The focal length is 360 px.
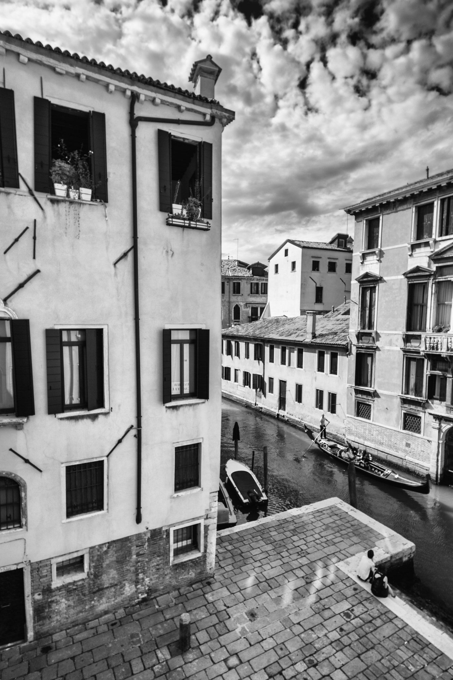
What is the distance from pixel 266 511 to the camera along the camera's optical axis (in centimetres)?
1741

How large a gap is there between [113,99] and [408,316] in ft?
60.7

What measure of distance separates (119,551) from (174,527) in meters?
1.48

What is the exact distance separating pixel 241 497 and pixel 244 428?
509 inches

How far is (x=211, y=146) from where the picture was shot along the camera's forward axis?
31.9 feet

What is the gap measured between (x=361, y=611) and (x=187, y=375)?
784 centimetres

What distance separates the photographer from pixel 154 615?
30.5ft

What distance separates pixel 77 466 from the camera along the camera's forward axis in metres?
8.69

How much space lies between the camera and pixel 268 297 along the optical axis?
45.5 meters

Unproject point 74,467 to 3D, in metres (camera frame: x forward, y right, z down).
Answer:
(8.66, -3.62, 3.04)

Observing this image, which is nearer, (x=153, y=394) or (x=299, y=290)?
(x=153, y=394)

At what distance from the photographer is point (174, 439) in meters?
9.74

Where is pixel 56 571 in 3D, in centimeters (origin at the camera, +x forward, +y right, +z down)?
(872, -405, 554)

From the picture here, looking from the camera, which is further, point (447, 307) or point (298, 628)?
point (447, 307)

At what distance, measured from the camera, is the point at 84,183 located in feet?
26.8

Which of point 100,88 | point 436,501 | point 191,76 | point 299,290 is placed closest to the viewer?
point 100,88

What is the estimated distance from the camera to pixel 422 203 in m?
19.9

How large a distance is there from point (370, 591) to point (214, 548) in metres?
4.62

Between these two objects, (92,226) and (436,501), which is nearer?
(92,226)

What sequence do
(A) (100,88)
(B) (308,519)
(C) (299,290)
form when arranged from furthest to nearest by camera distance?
(C) (299,290) > (B) (308,519) > (A) (100,88)

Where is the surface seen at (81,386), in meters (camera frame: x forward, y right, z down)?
(8.73, -3.47, 1.12)

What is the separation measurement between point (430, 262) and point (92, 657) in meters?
21.3

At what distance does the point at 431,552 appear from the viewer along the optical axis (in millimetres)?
14609
